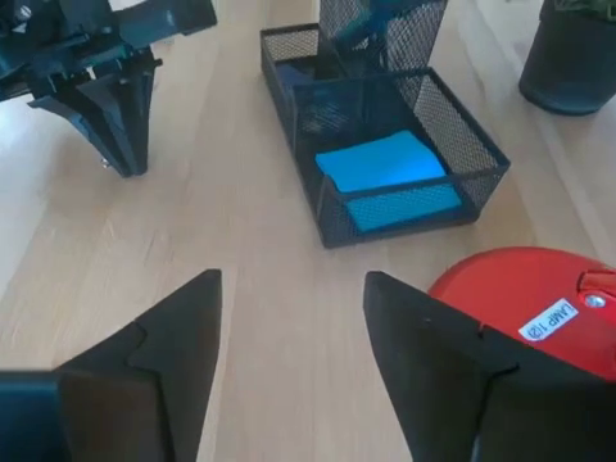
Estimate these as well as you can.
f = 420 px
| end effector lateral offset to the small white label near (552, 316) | 138 mm to the right |
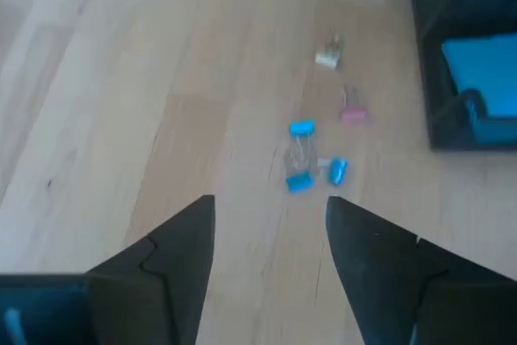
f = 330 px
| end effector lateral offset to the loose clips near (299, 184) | 27 mm to the right |
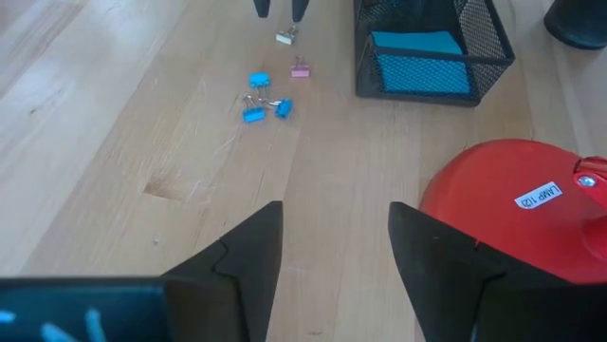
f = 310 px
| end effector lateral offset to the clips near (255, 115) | 46 mm to the left |
